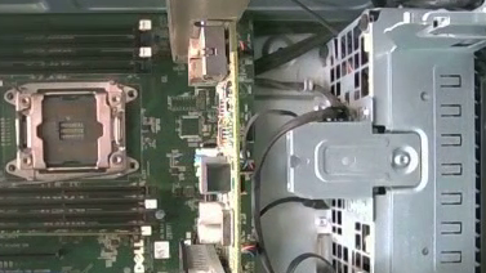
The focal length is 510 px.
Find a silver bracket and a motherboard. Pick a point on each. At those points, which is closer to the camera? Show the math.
Silver bracket: pixel (338, 159), depth ≈ 32.3 cm
Motherboard: pixel (57, 157), depth ≈ 39.3 cm
Comparison: 32.3 < 39.3
Closer to the camera: silver bracket
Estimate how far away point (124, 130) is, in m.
0.394
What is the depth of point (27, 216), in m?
0.393
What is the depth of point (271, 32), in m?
0.412
